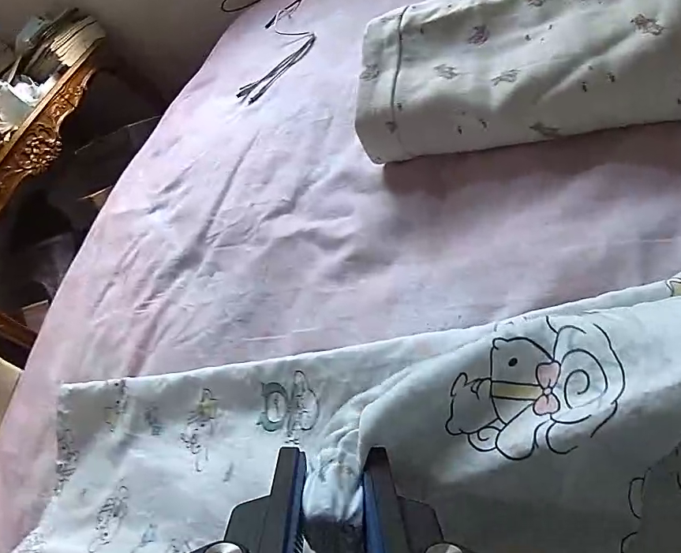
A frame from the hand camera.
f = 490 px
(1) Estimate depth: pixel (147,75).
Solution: 1.355 meters
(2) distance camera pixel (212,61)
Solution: 0.957 meters
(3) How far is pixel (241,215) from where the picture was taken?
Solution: 0.465 meters
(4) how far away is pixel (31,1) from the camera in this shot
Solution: 1.131 meters
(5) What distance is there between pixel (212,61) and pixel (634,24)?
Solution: 0.906 meters
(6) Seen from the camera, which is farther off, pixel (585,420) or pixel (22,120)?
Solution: pixel (22,120)
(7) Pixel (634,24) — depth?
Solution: 0.235 meters
